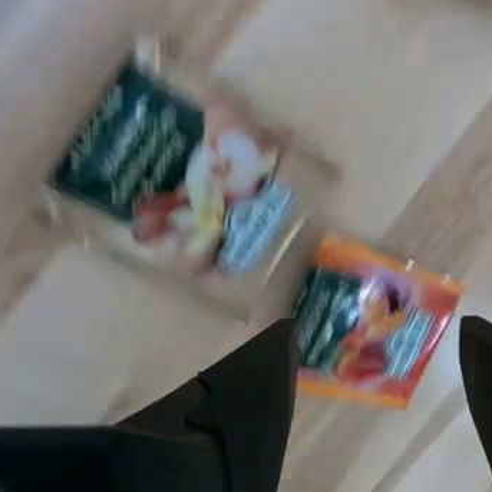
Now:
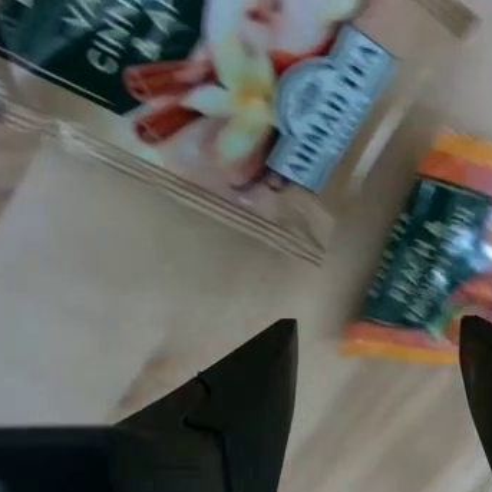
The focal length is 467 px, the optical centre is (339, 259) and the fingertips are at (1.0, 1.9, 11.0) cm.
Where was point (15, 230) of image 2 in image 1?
[33, 300]
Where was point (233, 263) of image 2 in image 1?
[187, 322]
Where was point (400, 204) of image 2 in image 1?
[303, 281]
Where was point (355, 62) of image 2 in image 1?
[274, 198]
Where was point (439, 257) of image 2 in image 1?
[329, 317]
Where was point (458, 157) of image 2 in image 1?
[338, 251]
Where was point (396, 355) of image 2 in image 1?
[302, 388]
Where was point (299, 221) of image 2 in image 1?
[235, 293]
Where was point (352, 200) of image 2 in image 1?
[270, 279]
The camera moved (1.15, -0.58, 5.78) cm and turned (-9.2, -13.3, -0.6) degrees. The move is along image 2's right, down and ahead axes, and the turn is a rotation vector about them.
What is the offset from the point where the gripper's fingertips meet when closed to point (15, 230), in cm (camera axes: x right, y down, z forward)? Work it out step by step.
Match in image 1: (33, 300)
Lens distortion: small
Corrected for the turn = (33, 300) rotated by (9.2, 13.3, 0.6) degrees = (170, 222)
Disparity in x = 170 - 15 = 155 px
Pixels from centre = 170 - 339 = -169 px
Depth = (focal length · move right - pixels from centre · move ahead) / disparity = (467 · 1.15 - (-169) · 5.78) / 155 = (537.05 - (-976.82)) / 155 = 1513.87 / 155 = 9.8 cm
Right of the camera = (x - centre x) · depth / focal length = (15 - 339) · 9.8 / 467 = -6.8 cm
Down from the camera = (y - centre y) · depth / focal length = (230 - 259) · 9.8 / 467 = -0.6 cm
From the fingertips = (right, down, depth) - fingertips = (-6.8, -0.6, 9.8) - (1.0, 1.9, 11.0) = (-7.8, -2.5, -1.2) cm
Between the fingers? no
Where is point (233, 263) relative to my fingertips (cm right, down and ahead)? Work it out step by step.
Match in image 1: (187, 322)
Lens distortion: small
Corrected for the turn = (187, 322) rotated by (9.2, 13.3, 0.6) degrees = (301, 244)
Disparity in x = 301 - 233 = 68 px
Pixels from centre = 301 - 339 = -38 px
Depth = (focal length · move right - pixels from centre · move ahead) / disparity = (467 · 1.15 - (-38) · 5.78) / 68 = (537.05 - (-219.64)) / 68 = 756.69 / 68 = 11.1 cm
Right of the camera = (x - centre x) · depth / focal length = (233 - 339) · 11.1 / 467 = -2.5 cm
Down from the camera = (y - centre y) · depth / focal length = (263 - 259) · 11.1 / 467 = 0.1 cm
From the fingertips = (right, down, depth) - fingertips = (-2.5, 0.1, 11.1) - (1.0, 1.9, 11.0) = (-3.5, -1.8, 0.1) cm
Between the fingers? maybe
